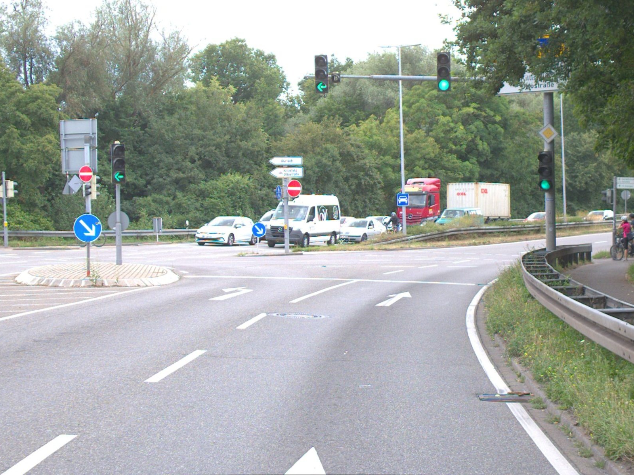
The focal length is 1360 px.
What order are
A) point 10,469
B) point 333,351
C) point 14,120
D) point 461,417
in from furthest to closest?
point 14,120
point 333,351
point 461,417
point 10,469

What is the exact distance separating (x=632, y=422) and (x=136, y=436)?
3.34 metres

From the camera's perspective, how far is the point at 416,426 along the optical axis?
33.2 feet

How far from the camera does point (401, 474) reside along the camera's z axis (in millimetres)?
8214

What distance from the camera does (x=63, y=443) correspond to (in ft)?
29.1

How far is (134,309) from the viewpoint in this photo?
2267cm

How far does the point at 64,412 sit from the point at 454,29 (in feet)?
72.4

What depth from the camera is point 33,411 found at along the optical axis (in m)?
10.4

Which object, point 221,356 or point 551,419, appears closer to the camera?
point 551,419

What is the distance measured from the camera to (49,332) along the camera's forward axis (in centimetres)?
1763

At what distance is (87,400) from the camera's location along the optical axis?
36.4 feet

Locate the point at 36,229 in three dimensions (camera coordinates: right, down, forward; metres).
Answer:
(-15.84, -0.43, 76.49)

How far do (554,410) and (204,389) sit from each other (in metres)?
3.05

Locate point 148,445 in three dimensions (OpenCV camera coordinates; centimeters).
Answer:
(-110, 135, 887)

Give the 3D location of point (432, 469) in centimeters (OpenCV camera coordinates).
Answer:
(71, 142, 838)

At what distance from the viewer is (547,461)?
8846 mm

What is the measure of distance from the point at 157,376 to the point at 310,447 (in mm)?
4130

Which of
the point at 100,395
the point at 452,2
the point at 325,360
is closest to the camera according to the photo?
the point at 100,395

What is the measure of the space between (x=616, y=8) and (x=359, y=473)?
29.2 feet

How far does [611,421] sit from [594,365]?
2965mm

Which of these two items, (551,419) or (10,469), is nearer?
(10,469)

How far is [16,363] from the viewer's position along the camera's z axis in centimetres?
1377

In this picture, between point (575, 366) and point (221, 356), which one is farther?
point (221, 356)
